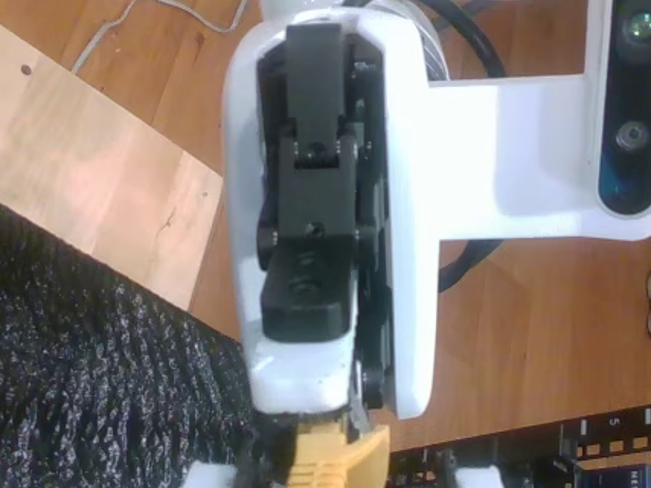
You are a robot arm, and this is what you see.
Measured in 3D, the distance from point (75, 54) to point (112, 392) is fifty-four inches.
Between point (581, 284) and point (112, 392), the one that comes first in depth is point (112, 392).
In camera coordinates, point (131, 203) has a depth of thirty inches.
